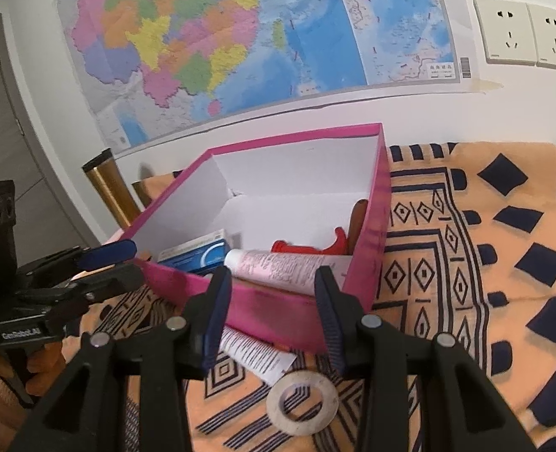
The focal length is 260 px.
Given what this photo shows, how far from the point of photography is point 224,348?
0.768 ft

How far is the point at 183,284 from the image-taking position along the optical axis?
8.60 inches

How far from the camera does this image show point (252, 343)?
9.10 inches

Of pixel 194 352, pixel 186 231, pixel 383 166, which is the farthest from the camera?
pixel 186 231

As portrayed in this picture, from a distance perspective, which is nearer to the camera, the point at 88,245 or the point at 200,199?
the point at 200,199

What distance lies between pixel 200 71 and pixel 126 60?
9.06 inches

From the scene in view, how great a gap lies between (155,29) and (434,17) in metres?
0.47

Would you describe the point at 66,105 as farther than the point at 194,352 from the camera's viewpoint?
Yes

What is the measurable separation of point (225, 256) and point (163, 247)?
0.409 feet

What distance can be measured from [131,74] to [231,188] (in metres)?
0.37

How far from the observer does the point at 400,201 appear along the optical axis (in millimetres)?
327

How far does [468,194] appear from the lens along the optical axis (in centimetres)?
28.2

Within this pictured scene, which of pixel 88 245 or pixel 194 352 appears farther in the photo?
pixel 88 245

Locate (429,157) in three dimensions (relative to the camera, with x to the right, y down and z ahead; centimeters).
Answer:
(20.1, -8.7, 29.2)

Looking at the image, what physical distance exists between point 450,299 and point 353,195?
0.21 metres

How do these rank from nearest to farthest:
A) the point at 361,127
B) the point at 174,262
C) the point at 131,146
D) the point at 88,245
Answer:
the point at 361,127 < the point at 174,262 < the point at 131,146 < the point at 88,245

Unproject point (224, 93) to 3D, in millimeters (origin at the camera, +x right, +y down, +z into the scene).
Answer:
(-93, -228, 400)

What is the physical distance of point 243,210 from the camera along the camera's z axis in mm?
435

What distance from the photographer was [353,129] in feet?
0.97

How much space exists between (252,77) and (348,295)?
1.238 ft

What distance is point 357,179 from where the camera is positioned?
1.137ft

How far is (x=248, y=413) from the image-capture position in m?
0.18

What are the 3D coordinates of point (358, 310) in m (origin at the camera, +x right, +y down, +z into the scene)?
(0.029, 0.030, 0.086)
